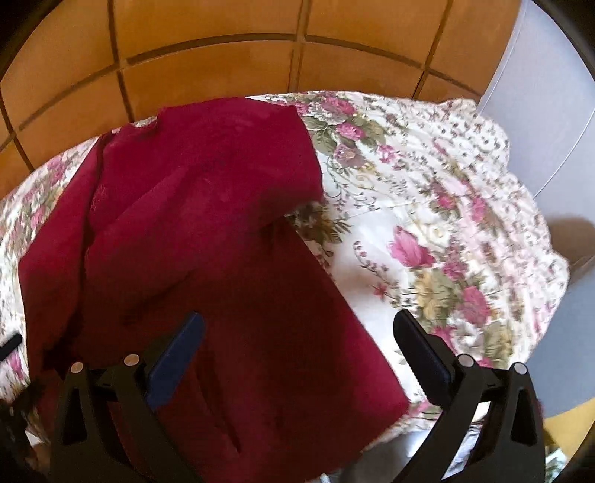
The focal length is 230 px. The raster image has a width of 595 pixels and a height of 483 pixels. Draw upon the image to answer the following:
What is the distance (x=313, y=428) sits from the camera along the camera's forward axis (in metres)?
0.140

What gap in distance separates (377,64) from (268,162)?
1.615ft

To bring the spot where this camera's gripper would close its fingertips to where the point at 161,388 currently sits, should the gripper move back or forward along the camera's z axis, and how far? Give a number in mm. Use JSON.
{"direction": "back", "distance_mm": 68}

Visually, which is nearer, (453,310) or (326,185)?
(453,310)

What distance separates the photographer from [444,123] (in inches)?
19.25

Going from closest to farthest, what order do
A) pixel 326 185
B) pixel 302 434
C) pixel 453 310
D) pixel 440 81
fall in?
pixel 302 434 < pixel 453 310 < pixel 326 185 < pixel 440 81

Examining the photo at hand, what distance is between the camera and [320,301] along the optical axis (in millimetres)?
195

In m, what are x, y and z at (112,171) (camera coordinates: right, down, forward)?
(-0.252, -0.105, 0.222)

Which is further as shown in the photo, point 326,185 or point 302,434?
point 326,185

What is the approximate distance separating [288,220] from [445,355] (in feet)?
0.677

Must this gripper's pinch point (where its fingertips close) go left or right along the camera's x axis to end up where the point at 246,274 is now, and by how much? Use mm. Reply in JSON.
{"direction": "left", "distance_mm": 46}

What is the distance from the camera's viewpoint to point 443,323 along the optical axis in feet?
0.690

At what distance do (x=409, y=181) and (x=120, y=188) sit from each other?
16.61 inches

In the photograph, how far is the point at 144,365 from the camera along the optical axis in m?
0.061

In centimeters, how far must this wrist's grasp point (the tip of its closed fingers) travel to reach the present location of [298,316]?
6.1

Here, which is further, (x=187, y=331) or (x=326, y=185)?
(x=326, y=185)

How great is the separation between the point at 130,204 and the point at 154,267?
10.6cm

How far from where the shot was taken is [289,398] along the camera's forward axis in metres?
0.152

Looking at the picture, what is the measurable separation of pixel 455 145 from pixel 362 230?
0.467 metres

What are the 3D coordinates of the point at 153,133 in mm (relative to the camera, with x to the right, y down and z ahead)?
(-220, -176, 266)

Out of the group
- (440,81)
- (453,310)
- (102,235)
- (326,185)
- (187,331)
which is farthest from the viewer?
(440,81)

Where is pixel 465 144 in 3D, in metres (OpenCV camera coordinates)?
(0.478, -0.299, 0.471)

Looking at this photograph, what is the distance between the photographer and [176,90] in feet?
1.180

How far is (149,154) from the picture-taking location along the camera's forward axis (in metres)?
0.251

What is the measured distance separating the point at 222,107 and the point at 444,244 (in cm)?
39.4

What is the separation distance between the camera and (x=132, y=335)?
153 mm

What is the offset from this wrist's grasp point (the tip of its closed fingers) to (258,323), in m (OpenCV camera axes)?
(-0.033, 0.025, 0.050)
